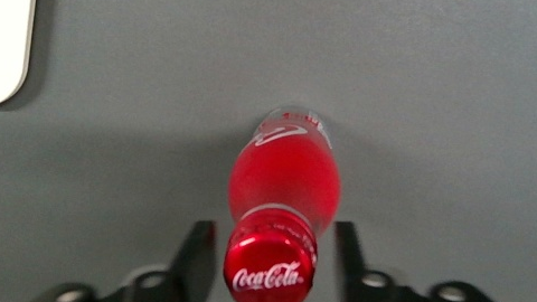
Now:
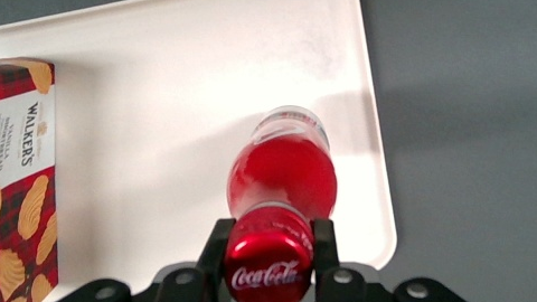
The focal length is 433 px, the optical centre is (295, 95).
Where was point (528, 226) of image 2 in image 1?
[187, 122]
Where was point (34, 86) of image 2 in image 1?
out of view
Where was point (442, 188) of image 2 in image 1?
[101, 38]
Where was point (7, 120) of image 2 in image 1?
out of view
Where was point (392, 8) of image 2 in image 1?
out of view
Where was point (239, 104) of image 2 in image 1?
out of view
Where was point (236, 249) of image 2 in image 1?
moved
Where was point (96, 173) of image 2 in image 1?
out of view
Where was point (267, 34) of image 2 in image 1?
out of view
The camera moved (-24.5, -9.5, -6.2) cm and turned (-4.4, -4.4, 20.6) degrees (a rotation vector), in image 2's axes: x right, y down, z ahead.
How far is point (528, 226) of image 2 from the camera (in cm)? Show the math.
Same point in image 1: (187, 122)
Lens distortion: small
Corrected for the turn = (187, 122) rotated by (4.4, 4.4, -20.6) degrees = (232, 119)
Shift in x = 232 - 528 = -296 px
Pixels from centre = 232 - 295 = -63 px
Depth = (focal length × move right - pixels from centre × move ahead) / shift = (433 × (-24.5) - (-63) × (-6.2)) / (-296) = (-10608.5 - 390.6) / (-296) = -10999.1 / (-296) = 37.2 cm
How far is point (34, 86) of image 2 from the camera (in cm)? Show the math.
Same point in image 1: out of view, so can't triangulate
Depth by eye ≈ 33.2 cm
